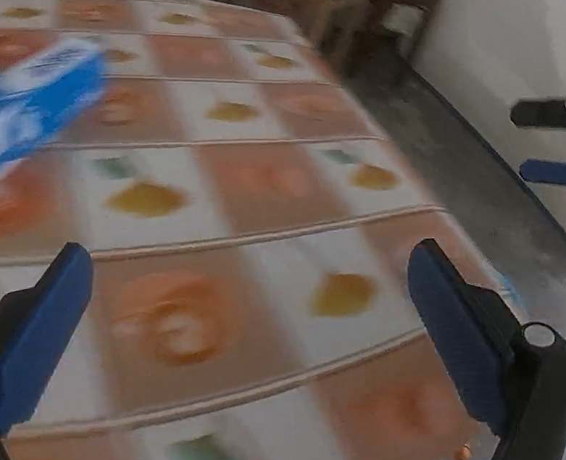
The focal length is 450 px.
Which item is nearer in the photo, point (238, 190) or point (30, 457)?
point (30, 457)

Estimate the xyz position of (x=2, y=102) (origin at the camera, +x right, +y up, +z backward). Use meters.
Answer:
(-0.172, 0.071, -0.227)

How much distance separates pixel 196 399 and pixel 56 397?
66mm

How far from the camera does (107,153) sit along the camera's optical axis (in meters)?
0.299

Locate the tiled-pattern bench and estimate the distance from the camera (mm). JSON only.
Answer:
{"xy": [250, 119], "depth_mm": 390}

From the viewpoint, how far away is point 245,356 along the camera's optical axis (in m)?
0.230

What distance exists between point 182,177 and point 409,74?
192.9cm

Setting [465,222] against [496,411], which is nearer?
[496,411]

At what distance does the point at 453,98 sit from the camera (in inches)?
70.83

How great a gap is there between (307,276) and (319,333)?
42mm

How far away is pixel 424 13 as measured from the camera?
153.3cm

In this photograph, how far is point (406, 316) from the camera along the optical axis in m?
0.285

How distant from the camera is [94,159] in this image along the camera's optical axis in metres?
0.289

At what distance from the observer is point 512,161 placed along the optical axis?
1.584 metres

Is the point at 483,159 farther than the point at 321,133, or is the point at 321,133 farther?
the point at 483,159

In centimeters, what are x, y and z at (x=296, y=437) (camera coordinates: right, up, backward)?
(0.8, -10.5, -20.6)

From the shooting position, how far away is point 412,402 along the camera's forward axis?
0.239 m

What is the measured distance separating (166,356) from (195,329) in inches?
0.92
